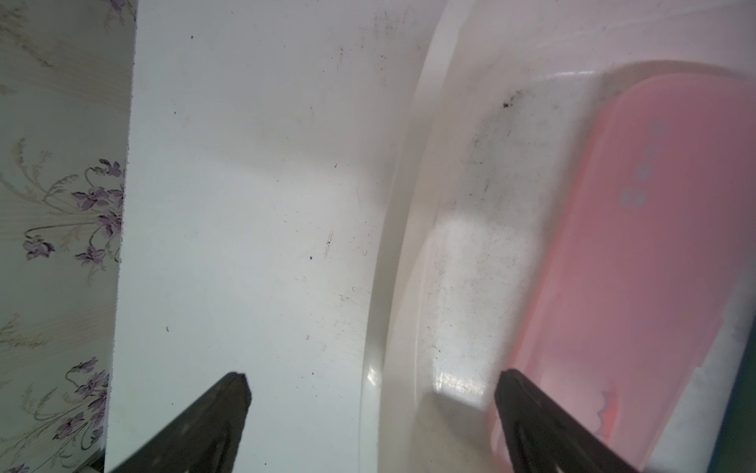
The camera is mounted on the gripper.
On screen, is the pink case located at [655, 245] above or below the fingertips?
above

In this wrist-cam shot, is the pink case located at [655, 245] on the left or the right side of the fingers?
right

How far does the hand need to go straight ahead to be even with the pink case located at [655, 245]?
6.4 centimeters

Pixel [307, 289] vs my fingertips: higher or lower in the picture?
higher

